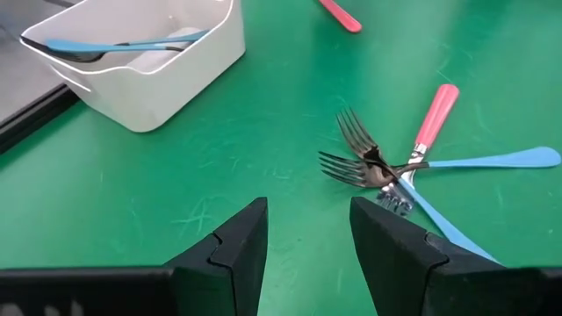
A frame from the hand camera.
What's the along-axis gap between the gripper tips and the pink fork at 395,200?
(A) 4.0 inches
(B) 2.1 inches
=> A
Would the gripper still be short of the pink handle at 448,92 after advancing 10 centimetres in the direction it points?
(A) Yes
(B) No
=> A
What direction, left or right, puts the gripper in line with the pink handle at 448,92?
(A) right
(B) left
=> A
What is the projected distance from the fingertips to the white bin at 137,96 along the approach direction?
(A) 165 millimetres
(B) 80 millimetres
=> A
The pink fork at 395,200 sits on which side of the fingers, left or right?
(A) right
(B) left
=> A
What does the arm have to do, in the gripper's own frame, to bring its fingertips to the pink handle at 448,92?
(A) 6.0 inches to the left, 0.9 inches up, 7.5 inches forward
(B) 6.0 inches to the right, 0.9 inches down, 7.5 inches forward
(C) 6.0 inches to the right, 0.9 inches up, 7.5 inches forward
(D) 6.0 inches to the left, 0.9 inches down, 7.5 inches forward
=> C
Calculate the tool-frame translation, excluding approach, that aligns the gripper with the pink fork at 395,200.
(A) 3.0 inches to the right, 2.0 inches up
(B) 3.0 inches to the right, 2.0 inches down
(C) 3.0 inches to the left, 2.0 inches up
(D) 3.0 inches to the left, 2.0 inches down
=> B
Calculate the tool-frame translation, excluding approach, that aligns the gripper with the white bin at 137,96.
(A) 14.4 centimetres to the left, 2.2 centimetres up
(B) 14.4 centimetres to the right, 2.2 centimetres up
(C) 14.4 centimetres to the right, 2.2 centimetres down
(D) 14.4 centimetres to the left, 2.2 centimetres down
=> A
